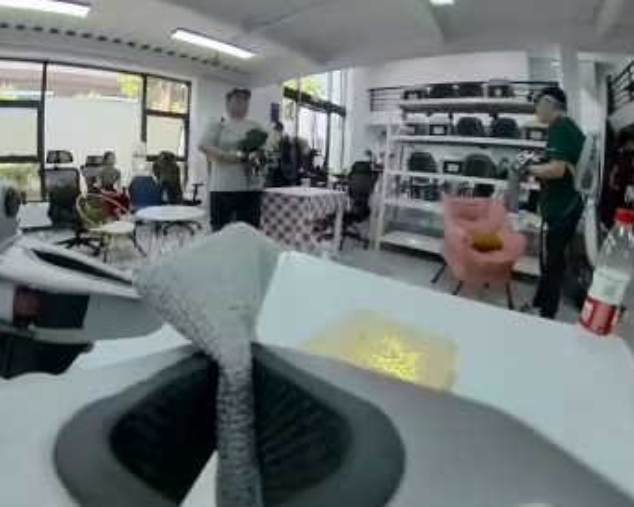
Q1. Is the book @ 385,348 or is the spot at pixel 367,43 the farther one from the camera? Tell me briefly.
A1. It's the spot at pixel 367,43.

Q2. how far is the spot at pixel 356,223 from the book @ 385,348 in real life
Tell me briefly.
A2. About 12.8 feet.

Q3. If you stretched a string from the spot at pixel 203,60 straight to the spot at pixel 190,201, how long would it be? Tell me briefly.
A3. My estimate is 9.0 feet.

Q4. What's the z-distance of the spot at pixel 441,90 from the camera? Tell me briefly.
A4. It's roughly 10.4 feet from the lens.

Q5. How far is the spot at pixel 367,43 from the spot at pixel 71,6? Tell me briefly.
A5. Best guess: 12.8 feet.

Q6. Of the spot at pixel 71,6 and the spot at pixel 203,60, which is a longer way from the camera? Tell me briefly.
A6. That's the spot at pixel 203,60.

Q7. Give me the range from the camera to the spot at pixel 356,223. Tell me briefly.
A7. Somewhere near 13.8 feet.

